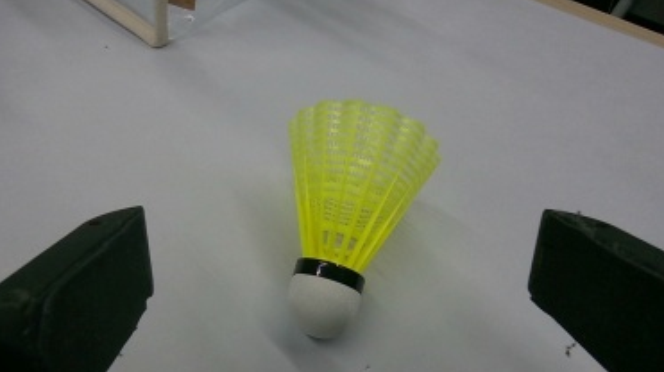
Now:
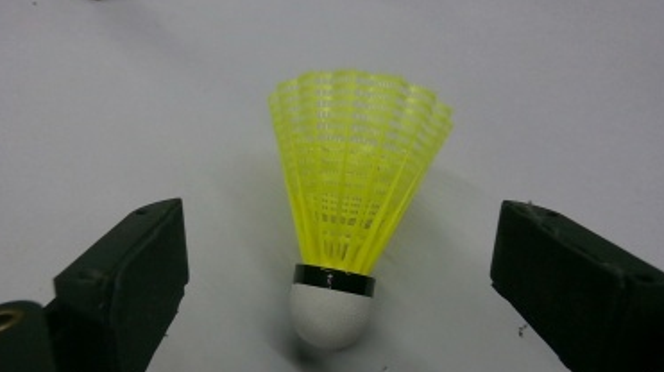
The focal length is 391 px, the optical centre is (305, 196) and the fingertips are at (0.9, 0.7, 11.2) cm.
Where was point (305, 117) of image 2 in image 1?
[317, 136]
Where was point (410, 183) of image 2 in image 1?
[400, 199]
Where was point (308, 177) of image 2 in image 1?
[315, 185]
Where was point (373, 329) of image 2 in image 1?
[358, 330]
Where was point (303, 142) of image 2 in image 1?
[313, 156]
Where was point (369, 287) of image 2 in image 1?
[360, 284]
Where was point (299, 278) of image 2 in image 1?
[299, 269]
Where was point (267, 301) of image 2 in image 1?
[266, 295]
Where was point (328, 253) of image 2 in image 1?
[325, 249]
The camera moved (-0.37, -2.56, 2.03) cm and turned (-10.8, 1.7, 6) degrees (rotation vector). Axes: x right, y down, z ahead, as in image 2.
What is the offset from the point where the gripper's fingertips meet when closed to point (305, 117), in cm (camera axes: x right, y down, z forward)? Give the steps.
In image 1: (317, 136)
Lens distortion: small
Corrected for the turn = (317, 136) rotated by (10.8, -1.7, -6) degrees = (295, 57)
Disparity in y = 57 - 117 = -60 px
Pixels from centre = 57 - 196 = -139 px
Depth = (focal length * move down - pixels from centre * move ahead) / disparity = (391 * (-2.56) - (-139) * 2.03) / (-60) = (-1000.96 - (-282.17)) / (-60) = -718.79 / (-60) = 12.0 cm
Right of the camera = (x - centre x) * depth / focal length = (305 - 305) * 12.0 / 391 = 0.0 cm
Down from the camera = (y - centre y) * depth / focal length = (117 - 196) * 12.0 / 391 = -2.4 cm
Offset = (right, down, depth) - fingertips = (0.0, -2.4, 12.0) - (0.9, 0.7, 11.2) = (-0.9, -3.1, 0.8) cm
Between the fingers? no
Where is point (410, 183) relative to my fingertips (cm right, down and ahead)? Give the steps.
In image 1: (400, 199)
Lens distortion: small
Corrected for the turn = (400, 199) rotated by (10.8, -1.7, -6) degrees = (385, 115)
Disparity in y = 115 - 183 = -68 px
Pixels from centre = 115 - 196 = -81 px
Depth = (focal length * move down - pixels from centre * move ahead) / disparity = (391 * (-2.56) - (-81) * 2.03) / (-68) = (-1000.96 - (-164.43)) / (-68) = -836.53 / (-68) = 12.3 cm
Right of the camera = (x - centre x) * depth / focal length = (410 - 305) * 12.3 / 391 = 3.3 cm
Down from the camera = (y - centre y) * depth / focal length = (183 - 196) * 12.3 / 391 = -0.4 cm
Offset = (right, down, depth) - fingertips = (3.3, -0.4, 12.3) - (0.9, 0.7, 11.2) = (2.4, -1.1, 1.1) cm
Between the fingers? maybe
